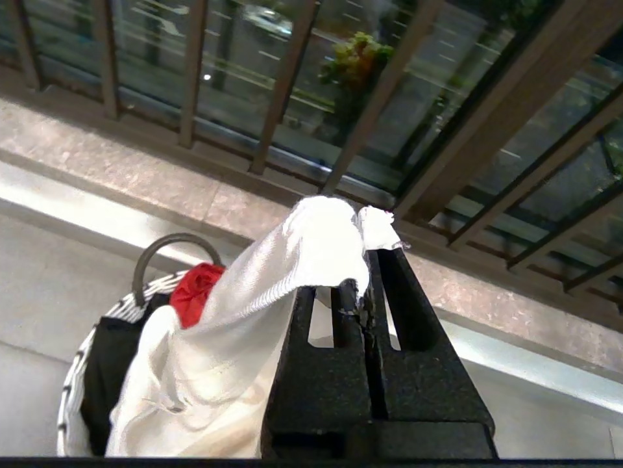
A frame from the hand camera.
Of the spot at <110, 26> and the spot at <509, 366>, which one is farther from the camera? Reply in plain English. The spot at <509, 366>.
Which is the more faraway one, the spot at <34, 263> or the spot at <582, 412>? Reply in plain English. My answer is the spot at <582, 412>.
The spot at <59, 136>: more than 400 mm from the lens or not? Yes.
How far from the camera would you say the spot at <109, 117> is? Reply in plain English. Looks like 726 mm.
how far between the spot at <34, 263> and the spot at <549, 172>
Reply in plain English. My estimate is 992 mm.
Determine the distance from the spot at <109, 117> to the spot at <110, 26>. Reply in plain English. They're about 186 mm apart.
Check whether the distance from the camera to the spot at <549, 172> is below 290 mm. No.
